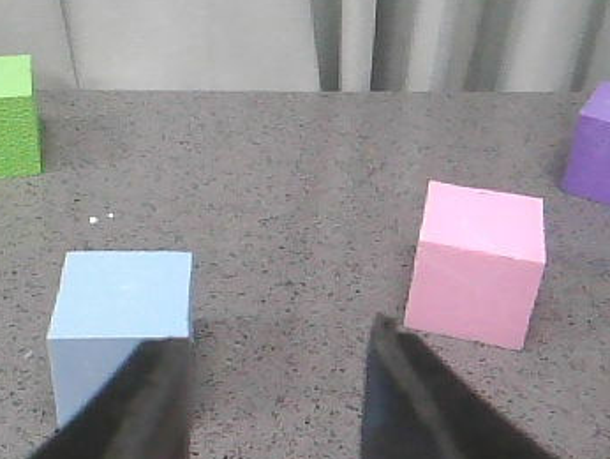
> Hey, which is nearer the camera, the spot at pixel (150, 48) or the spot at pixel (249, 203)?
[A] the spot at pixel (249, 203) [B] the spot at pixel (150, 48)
A
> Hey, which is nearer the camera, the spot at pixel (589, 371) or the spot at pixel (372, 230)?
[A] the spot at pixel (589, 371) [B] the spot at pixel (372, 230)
A
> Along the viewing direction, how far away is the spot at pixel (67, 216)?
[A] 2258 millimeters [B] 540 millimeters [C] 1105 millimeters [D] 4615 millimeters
B
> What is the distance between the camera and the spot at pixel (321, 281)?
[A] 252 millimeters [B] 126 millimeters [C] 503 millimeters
C
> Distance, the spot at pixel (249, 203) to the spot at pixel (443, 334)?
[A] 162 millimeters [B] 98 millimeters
A
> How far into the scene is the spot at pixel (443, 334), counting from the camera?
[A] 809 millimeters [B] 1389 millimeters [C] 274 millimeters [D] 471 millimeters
D
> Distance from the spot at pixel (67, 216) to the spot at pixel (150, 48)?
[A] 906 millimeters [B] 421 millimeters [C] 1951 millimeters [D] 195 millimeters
D
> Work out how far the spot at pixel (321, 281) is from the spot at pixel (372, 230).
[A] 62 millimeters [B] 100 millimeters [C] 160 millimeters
A
